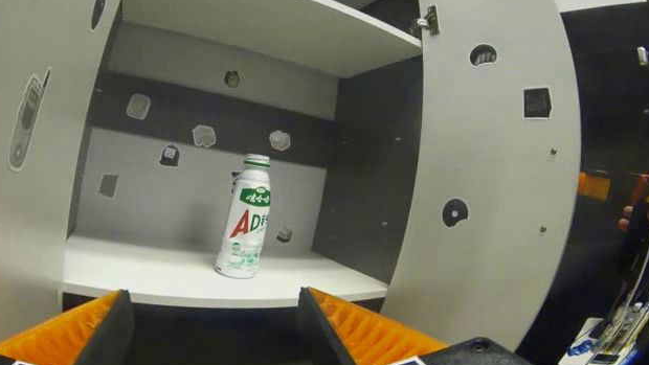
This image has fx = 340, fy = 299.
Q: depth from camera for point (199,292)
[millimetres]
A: I'd say 368 millimetres.
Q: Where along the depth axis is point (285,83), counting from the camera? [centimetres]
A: Looks like 66.0 centimetres.
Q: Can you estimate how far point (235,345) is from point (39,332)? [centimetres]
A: About 54.5 centimetres.
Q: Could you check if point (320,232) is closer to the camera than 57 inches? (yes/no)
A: yes
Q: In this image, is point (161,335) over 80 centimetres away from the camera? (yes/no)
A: no
